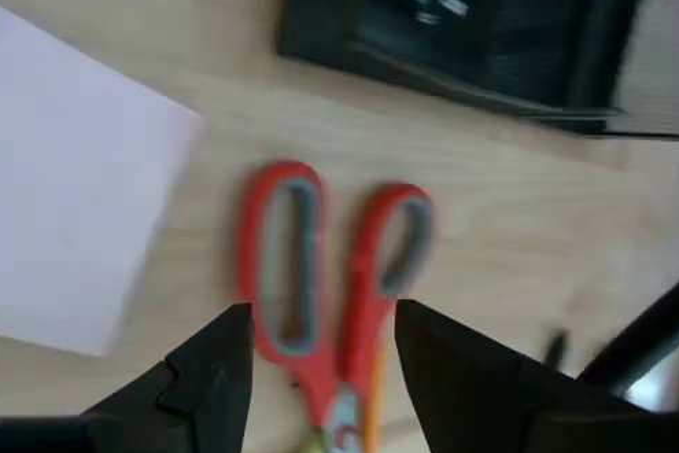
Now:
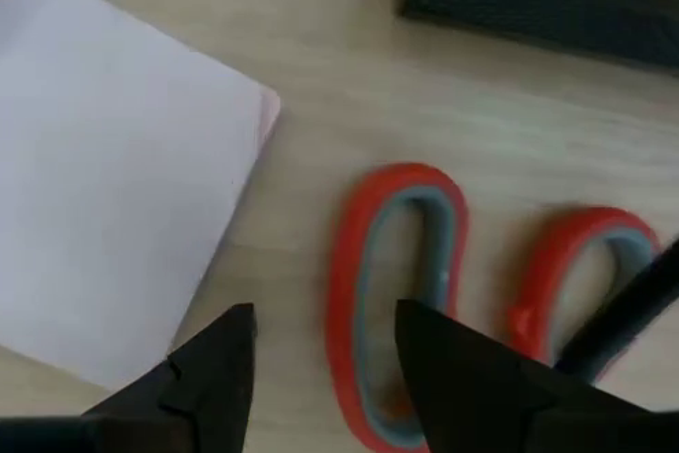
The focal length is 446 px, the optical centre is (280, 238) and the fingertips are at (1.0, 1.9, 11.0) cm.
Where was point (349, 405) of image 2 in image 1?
[256, 333]
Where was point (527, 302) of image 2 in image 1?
[363, 251]
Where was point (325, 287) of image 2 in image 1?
[232, 253]
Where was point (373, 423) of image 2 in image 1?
[274, 342]
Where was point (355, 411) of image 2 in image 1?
[260, 336]
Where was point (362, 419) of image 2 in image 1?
[264, 340]
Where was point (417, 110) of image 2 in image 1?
[290, 122]
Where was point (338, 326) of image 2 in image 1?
[246, 282]
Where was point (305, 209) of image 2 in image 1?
[214, 197]
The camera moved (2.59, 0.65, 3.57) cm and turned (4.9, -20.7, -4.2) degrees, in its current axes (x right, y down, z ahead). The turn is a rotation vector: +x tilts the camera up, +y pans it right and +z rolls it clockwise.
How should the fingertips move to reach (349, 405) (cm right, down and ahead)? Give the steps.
Same point in image 1: (256, 333)
Lens distortion: small
With the camera's turn undone = (256, 333) rotated by (-4.9, 20.7, 4.2) degrees = (414, 383)
Parallax in x = 414 - 349 = 65 px
Pixels from centre = 414 - 280 = 134 px
Depth = (focal length * move right - pixels from centre * move ahead) / parallax = (446 * 2.59 - 134 * 3.57) / 65 = (1155.14 - 478.38) / 65 = 676.76 / 65 = 10.4 cm
Right of the camera = (x - centre x) * depth / focal length = (349 - 280) * 10.4 / 446 = 1.6 cm
Down from the camera = (y - centre y) * depth / focal length = (405 - 238) * 10.4 / 446 = 3.9 cm
From the fingertips = (right, down, depth) - fingertips = (1.6, 3.9, 10.4) - (1.0, 1.9, 11.0) = (0.6, 2.0, -0.6) cm
If I closed now, would that point be between the fingertips? maybe
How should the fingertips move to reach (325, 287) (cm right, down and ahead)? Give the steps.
Same point in image 1: (232, 253)
Lens distortion: small
With the camera's turn undone = (232, 253) rotated by (-4.9, 20.7, 4.2) degrees = (394, 295)
Parallax in x = 394 - 325 = 69 px
Pixels from centre = 394 - 280 = 114 px
Depth = (focal length * move right - pixels from centre * move ahead) / parallax = (446 * 2.59 - 114 * 3.57) / 69 = (1155.14 - 406.98) / 69 = 748.16 / 69 = 10.8 cm
Right of the camera = (x - centre x) * depth / focal length = (325 - 280) * 10.8 / 446 = 1.1 cm
Down from the camera = (y - centre y) * depth / focal length = (287 - 238) * 10.8 / 446 = 1.2 cm
From the fingertips = (right, down, depth) - fingertips = (1.1, 1.2, 10.8) - (1.0, 1.9, 11.0) = (0.1, -0.7, -0.2) cm
If I closed now, would that point be between the fingertips? yes
